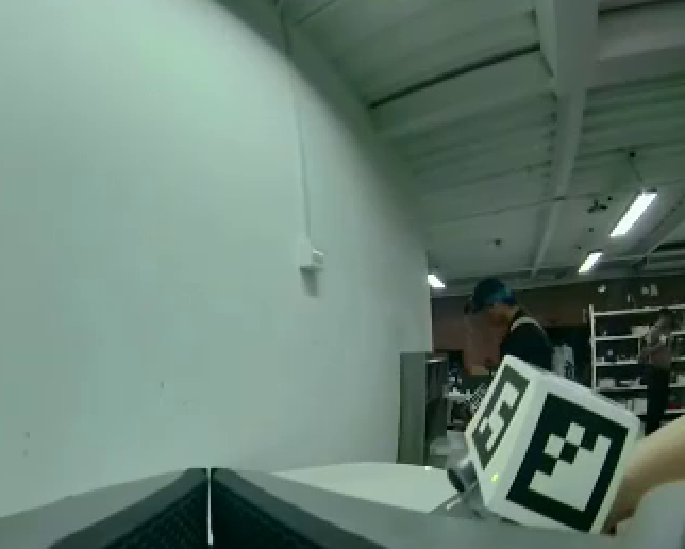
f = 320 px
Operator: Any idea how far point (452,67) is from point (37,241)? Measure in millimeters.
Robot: approx. 2329 mm
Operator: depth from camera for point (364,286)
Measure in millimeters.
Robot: approx. 1484 mm
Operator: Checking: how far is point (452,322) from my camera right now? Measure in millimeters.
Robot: approx. 5711 mm
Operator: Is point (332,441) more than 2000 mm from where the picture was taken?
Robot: no
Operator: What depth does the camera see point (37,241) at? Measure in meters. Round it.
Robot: approx. 0.33 m
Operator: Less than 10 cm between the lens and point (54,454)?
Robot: no
